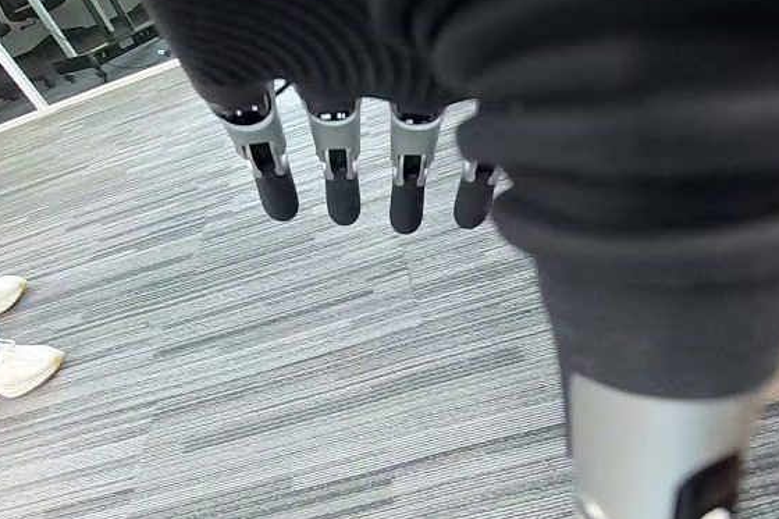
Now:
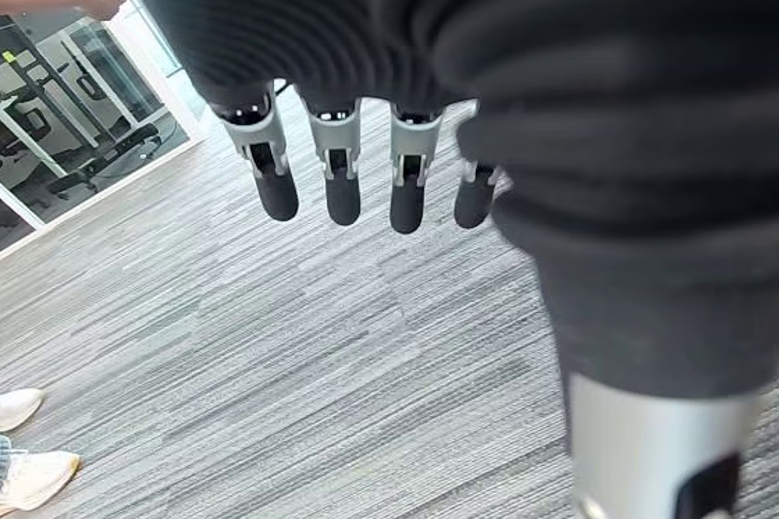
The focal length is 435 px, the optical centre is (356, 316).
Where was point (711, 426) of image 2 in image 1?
on the gripper
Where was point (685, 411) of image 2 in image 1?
on the gripper
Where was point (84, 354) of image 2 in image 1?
[78, 253]
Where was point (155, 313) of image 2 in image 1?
[157, 227]
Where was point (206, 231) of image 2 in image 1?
[219, 150]
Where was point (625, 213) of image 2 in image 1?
on the gripper
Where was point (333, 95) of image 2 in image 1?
on the gripper
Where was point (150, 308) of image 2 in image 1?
[153, 220]
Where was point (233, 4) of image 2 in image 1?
on the gripper
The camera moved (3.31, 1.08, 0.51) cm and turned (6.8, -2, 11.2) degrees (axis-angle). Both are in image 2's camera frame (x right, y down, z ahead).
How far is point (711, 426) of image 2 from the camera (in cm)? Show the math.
Match in image 1: it moves with the camera, so can't triangulate
Depth by eye ≈ 5.8 cm
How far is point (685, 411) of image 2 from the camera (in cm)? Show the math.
Match in image 1: it moves with the camera, so can't triangulate
Depth by eye ≈ 5.8 cm
